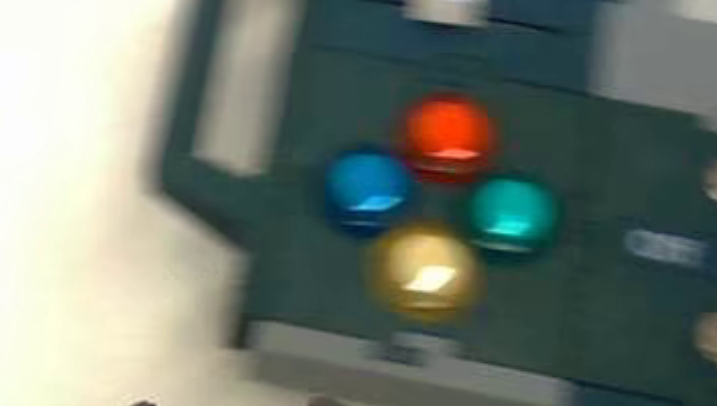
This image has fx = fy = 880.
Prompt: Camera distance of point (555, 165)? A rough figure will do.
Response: 0.32 m, roughly.

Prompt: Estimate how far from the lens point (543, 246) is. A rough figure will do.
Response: It's 0.31 m away.

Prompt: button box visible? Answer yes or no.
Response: Yes.

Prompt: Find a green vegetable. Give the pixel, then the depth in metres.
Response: This image doesn't seem to have a green vegetable in it.

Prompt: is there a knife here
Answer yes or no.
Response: No.

